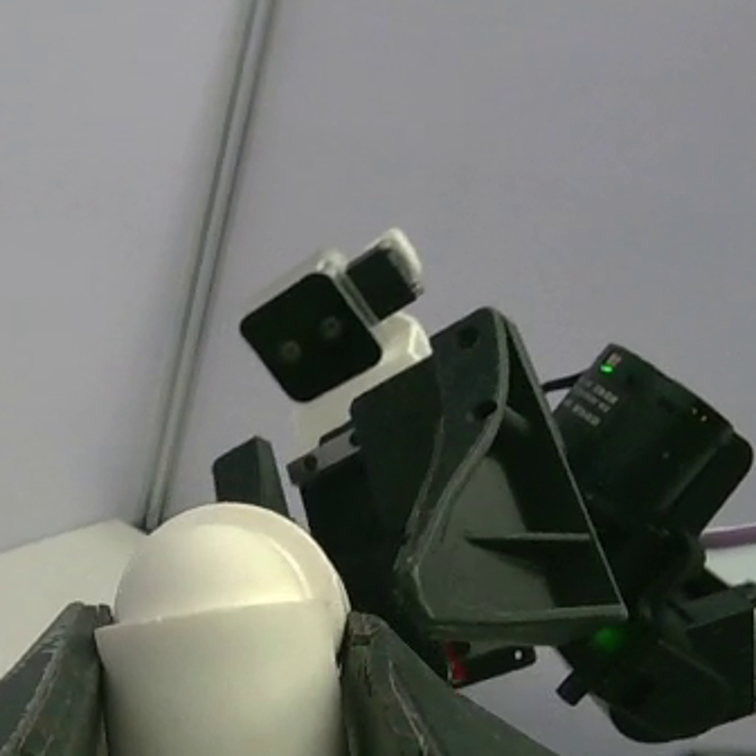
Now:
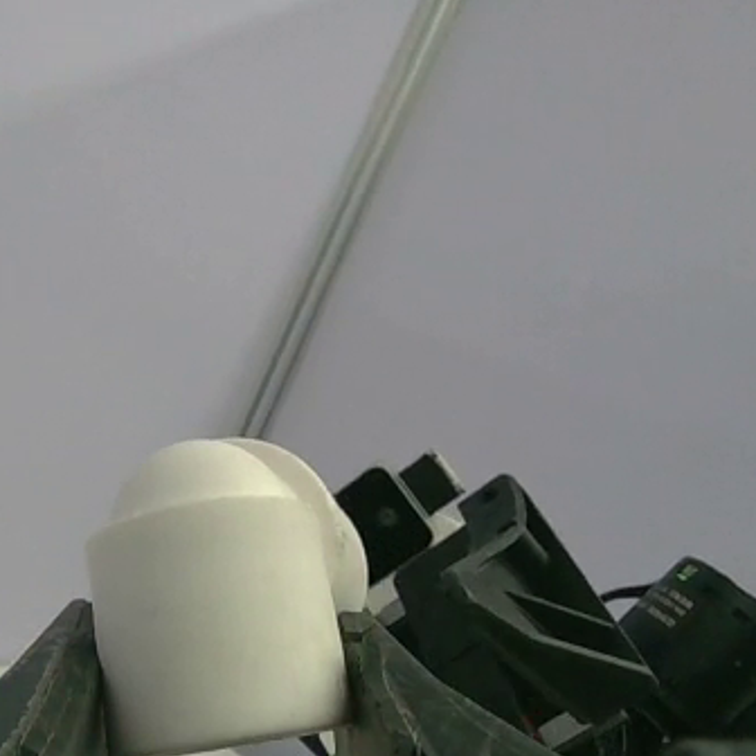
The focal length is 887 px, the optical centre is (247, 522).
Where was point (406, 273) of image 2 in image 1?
[334, 64]
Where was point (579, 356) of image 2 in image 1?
[526, 132]
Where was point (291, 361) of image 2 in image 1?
[231, 183]
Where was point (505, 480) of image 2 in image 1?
moved
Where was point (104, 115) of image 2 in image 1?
out of view
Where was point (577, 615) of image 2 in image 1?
moved
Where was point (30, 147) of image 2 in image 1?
out of view
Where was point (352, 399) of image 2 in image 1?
[299, 215]
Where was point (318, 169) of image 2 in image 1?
out of view
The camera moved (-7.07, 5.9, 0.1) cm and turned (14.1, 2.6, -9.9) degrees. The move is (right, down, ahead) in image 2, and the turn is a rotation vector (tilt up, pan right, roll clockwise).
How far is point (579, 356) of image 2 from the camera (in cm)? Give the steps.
Match in image 1: (526, 132)
Lens distortion: small
With the camera's turn undone = (526, 132) rotated by (-14.1, -2.6, 9.9) degrees = (506, 419)
Parallax in x = 506 − 579 = -73 px
Pixels from centre = 506 − 247 = 259 px
Depth = (focal length × move right − pixels from centre × move ahead) / parallax = (887 × (-7.07) − 259 × 0.1) / (-73) = (-6271.09 − 25.9) / (-73) = -6296.99 / (-73) = 86.3 cm
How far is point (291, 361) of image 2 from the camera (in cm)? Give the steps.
Match in image 1: (231, 183)
Lens distortion: small
With the camera's turn undone = (231, 183) rotated by (-14.1, -2.6, 9.9) degrees = (230, 414)
Parallax in x = 230 − 291 = -61 px
Pixels from centre = 230 − 247 = -17 px
Depth = (focal length × move right − pixels from centre × move ahead) / parallax = (887 × (-7.07) − (-17) × 0.1) / (-61) = (-6271.09 − (-1.7)) / (-61) = -6269.39 / (-61) = 102.8 cm
